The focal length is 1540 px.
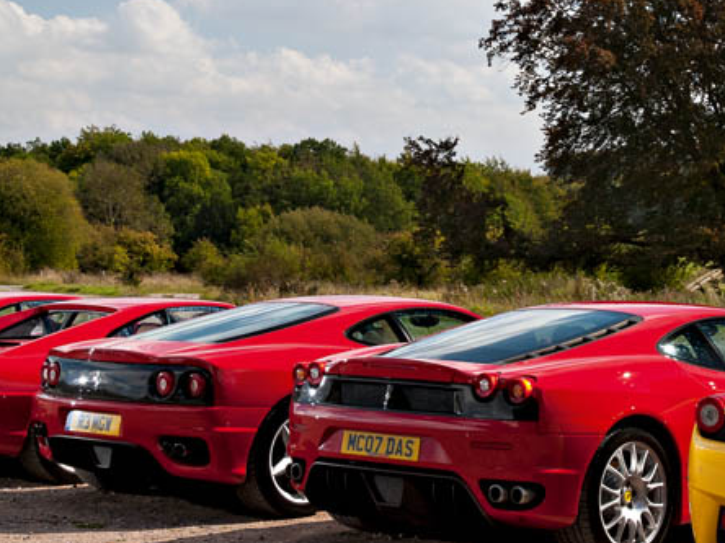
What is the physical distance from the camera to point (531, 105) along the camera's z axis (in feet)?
144

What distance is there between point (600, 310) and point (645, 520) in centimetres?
137

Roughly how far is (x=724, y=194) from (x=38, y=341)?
3239cm

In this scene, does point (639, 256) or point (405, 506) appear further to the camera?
point (639, 256)

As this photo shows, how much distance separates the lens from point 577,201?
43198mm

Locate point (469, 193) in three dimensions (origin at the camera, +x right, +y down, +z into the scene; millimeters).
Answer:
(2998, -2192, 43027)

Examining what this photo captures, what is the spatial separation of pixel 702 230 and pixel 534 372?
32.2 meters

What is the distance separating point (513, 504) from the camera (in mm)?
7717

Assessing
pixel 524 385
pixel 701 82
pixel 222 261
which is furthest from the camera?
pixel 222 261

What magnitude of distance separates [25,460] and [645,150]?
3197 centimetres

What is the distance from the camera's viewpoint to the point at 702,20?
40.6 metres

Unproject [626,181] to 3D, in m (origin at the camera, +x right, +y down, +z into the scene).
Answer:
(7.29, -2.47, 42.13)

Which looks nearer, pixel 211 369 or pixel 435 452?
pixel 435 452

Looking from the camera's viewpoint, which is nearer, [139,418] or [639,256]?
[139,418]

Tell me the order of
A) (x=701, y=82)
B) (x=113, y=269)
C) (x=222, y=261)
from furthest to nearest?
(x=113, y=269) → (x=222, y=261) → (x=701, y=82)

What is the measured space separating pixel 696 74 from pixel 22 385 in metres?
32.9

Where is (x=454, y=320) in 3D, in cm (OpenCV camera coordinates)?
(63, 33, 1054)

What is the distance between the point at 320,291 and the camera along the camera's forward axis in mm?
42211

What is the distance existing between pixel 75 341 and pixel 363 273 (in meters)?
33.5

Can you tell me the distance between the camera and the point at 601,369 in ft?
26.5

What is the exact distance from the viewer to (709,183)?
1631 inches

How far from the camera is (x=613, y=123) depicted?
42.5m

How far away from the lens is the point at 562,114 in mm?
43257
